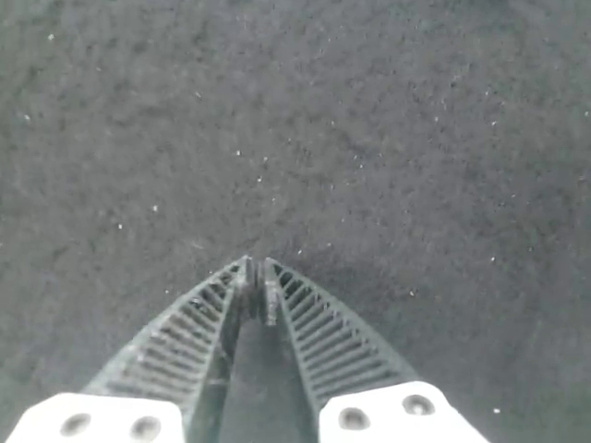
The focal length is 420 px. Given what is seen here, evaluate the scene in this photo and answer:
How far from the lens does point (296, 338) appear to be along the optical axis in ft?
0.34

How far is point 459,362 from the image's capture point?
0.14 meters

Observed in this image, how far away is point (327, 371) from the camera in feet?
0.30

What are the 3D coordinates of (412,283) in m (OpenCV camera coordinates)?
(0.042, 0.023, 0.146)

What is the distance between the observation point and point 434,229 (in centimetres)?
14.8

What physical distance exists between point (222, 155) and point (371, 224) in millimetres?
58

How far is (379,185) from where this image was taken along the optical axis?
0.15 m

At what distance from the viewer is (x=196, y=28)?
0.507 ft

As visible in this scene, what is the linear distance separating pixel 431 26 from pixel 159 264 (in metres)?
0.13

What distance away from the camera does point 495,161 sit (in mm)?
153

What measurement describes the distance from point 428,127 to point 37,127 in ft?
0.46

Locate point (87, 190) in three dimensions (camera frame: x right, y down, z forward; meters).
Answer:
(-0.070, -0.009, 0.145)

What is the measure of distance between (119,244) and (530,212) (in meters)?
0.14

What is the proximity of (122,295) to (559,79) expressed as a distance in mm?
177

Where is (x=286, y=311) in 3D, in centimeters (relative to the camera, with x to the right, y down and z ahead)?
(-0.1, 2.5, 11.2)

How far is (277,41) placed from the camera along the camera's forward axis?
0.15 metres

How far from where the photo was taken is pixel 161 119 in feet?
0.49

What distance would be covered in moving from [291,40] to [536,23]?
95 mm
